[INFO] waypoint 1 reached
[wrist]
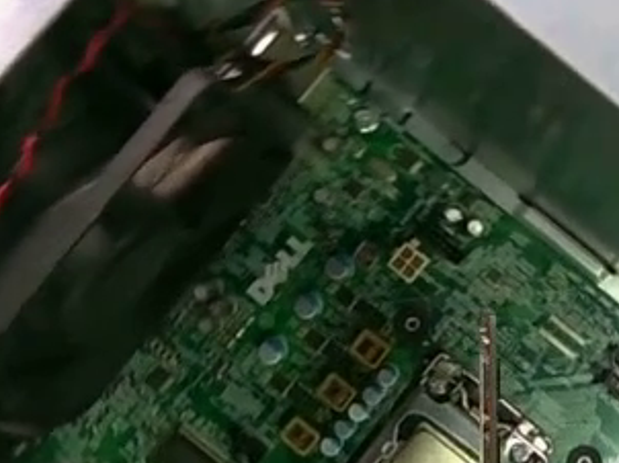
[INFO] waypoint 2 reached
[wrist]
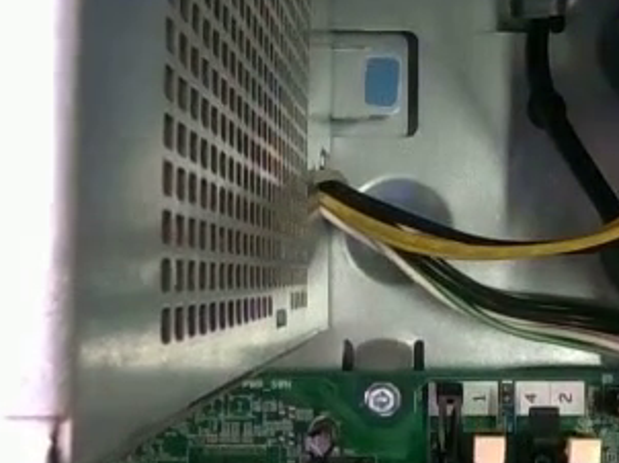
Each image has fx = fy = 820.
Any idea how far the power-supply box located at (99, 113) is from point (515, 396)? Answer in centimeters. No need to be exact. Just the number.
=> 15
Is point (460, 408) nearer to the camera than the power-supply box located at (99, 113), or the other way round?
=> power-supply box located at (99, 113)
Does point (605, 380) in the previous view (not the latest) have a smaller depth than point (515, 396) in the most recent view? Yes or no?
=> No.
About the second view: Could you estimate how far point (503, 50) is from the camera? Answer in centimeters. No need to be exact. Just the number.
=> 20
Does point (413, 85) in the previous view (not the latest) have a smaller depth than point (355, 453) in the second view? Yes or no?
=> No.
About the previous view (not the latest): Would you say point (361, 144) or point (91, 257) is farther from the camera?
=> point (361, 144)
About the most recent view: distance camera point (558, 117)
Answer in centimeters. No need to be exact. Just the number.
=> 20
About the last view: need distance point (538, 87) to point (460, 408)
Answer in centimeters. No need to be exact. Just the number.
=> 8
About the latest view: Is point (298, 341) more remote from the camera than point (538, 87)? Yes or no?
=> No.
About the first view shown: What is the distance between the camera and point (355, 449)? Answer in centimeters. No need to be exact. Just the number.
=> 27
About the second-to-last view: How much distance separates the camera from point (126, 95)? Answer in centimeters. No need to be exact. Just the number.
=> 14
